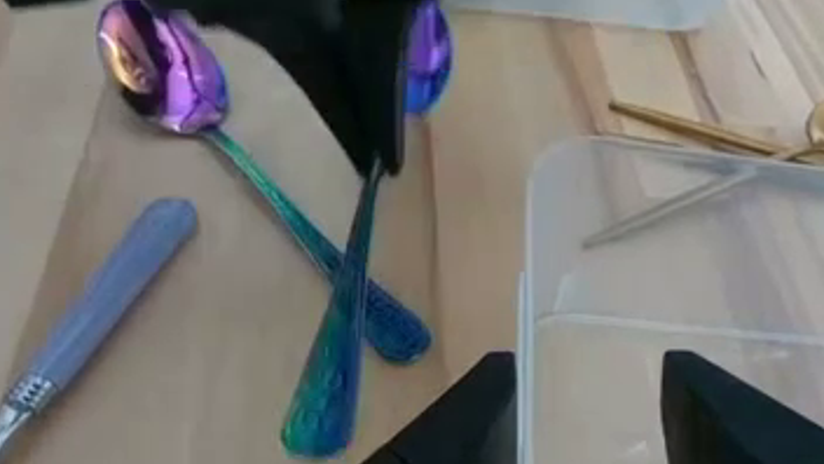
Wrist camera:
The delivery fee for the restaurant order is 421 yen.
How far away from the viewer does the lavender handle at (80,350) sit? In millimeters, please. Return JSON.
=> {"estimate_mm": 238}
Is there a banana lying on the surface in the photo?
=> No, there is no banana in the photo.
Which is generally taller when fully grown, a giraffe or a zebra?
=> A fully grown giraffe is generally taller than a zebra.
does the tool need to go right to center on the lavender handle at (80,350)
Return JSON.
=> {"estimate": false}
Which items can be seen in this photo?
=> Iridescent spoons, a utensil with a bluish-lavender handle, gold-coloured utensils, clear plastic containers, black gripper parts and a wooden surface.
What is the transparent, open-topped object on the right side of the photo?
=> It is a clear plastic container.
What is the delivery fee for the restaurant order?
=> 421 yen
